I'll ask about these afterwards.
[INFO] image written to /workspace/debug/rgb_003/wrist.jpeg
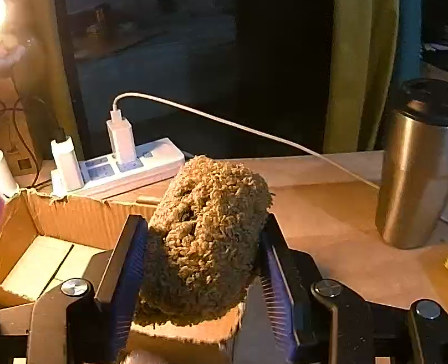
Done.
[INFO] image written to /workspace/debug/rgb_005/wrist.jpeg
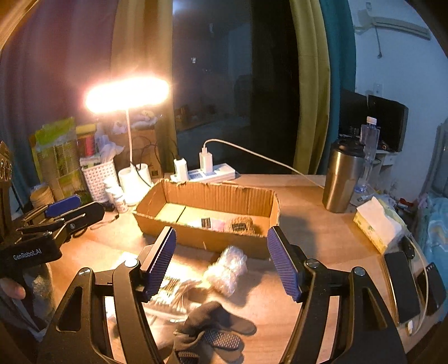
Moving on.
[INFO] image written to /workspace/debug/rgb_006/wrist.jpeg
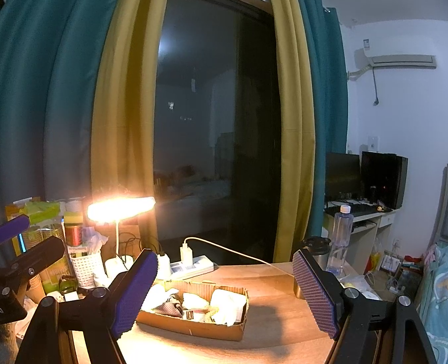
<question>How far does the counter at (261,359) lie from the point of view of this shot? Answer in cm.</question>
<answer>28 cm</answer>
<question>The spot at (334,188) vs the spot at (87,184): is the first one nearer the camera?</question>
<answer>no</answer>
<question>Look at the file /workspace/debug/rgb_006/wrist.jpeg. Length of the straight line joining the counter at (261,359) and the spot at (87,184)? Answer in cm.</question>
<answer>79 cm</answer>
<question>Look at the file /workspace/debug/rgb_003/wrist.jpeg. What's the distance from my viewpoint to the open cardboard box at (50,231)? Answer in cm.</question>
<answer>36 cm</answer>
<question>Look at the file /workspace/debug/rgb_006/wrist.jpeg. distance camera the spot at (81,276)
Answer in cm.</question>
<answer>43 cm</answer>
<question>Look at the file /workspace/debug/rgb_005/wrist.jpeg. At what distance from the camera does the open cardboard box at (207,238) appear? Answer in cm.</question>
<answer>26 cm</answer>
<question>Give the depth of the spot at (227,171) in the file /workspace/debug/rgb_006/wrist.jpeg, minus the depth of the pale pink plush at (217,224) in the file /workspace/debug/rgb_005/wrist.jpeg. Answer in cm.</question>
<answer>81 cm</answer>
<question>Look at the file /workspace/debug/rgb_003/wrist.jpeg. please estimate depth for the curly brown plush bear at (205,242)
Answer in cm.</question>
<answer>10 cm</answer>
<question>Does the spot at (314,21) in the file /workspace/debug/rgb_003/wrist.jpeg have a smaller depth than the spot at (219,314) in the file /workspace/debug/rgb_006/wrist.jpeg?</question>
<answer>no</answer>
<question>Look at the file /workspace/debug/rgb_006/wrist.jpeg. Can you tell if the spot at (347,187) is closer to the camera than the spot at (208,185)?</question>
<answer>no</answer>
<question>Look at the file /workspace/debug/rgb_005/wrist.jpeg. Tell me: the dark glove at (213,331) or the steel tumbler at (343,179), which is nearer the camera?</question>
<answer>the dark glove</answer>
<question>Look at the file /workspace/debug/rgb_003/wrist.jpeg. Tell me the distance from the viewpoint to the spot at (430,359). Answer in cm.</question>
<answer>5 cm</answer>
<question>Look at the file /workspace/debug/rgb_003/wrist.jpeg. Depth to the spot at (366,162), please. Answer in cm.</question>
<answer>48 cm</answer>
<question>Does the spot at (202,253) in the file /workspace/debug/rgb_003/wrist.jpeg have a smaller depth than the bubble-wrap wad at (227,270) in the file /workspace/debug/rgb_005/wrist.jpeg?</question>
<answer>yes</answer>
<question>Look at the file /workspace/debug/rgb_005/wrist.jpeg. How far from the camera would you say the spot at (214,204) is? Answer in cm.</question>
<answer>38 cm</answer>
